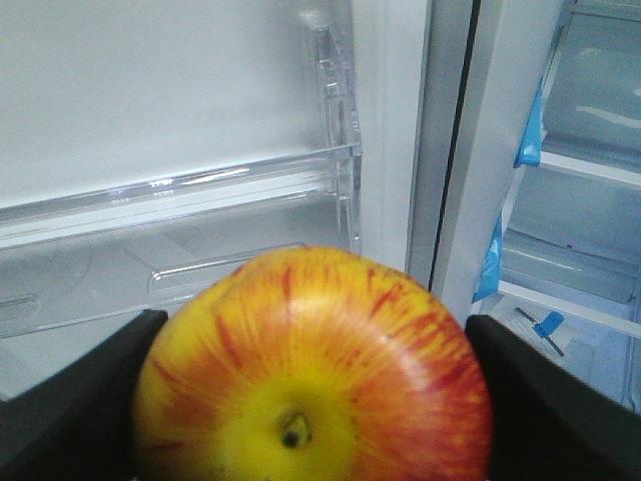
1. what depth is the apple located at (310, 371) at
8.5 centimeters
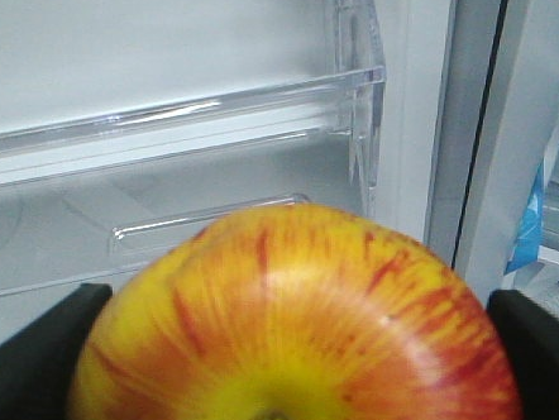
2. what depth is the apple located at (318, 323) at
8.7 centimeters
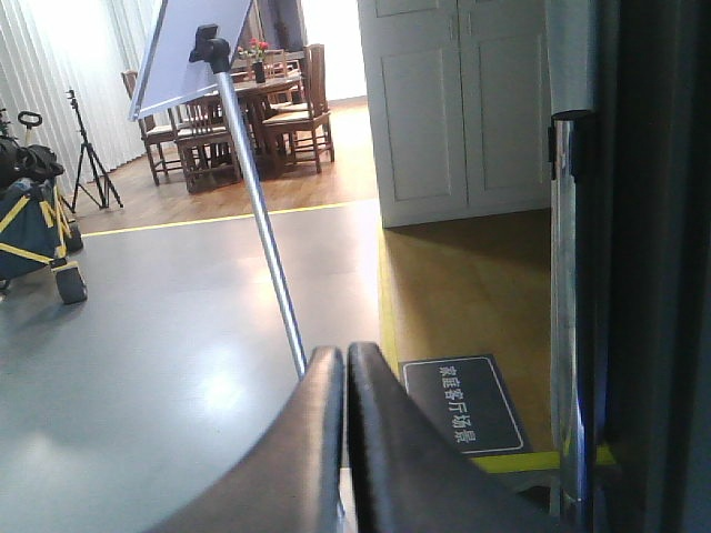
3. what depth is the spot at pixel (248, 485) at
6.8 centimeters
